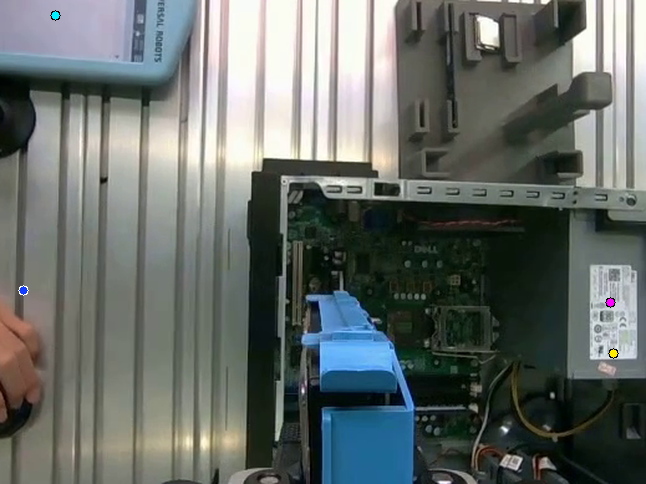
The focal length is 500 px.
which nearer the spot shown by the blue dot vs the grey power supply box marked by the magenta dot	the grey power supply box marked by the magenta dot
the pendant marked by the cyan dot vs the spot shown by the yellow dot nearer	the spot shown by the yellow dot
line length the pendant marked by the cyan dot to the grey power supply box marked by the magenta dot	22.6 inches
